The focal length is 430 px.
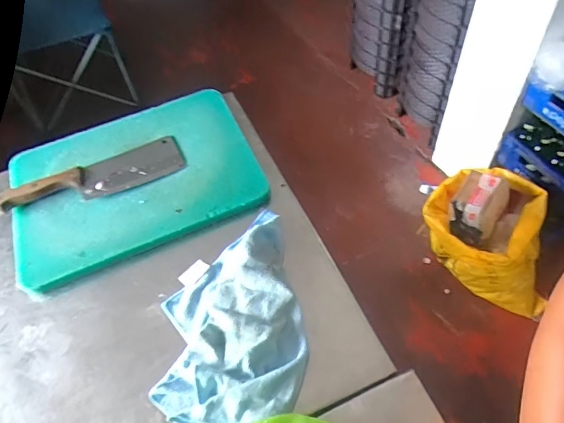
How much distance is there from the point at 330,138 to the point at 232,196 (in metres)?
1.262

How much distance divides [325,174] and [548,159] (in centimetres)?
76.2

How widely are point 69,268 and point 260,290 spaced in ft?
0.927

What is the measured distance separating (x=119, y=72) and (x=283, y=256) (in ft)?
5.754

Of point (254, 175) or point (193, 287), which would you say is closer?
point (193, 287)

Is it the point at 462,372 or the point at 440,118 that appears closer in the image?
the point at 462,372

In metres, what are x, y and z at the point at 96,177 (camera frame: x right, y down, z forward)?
(-0.304, -0.055, 0.710)

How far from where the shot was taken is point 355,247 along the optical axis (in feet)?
4.971

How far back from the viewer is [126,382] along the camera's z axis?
1.777ft

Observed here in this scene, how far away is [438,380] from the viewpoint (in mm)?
1258

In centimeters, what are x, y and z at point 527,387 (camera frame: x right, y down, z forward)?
(21.1, 15.1, 36.9)

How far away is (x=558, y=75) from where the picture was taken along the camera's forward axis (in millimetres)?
1074

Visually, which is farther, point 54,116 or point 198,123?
point 54,116

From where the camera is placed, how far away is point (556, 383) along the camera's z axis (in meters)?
0.341

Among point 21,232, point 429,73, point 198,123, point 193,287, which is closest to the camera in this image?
point 193,287

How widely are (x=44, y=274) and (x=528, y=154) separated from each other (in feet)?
4.228

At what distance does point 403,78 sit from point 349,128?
12.37 inches

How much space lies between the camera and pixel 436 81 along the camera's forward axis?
5.069 ft

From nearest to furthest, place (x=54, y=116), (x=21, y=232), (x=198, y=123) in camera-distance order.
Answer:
(x=21, y=232) → (x=198, y=123) → (x=54, y=116)

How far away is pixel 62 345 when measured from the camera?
580 mm

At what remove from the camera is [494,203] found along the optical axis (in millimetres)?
1182

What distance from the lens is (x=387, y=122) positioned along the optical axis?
186.1cm

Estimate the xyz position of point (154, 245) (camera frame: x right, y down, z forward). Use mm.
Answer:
(-189, 50, 640)
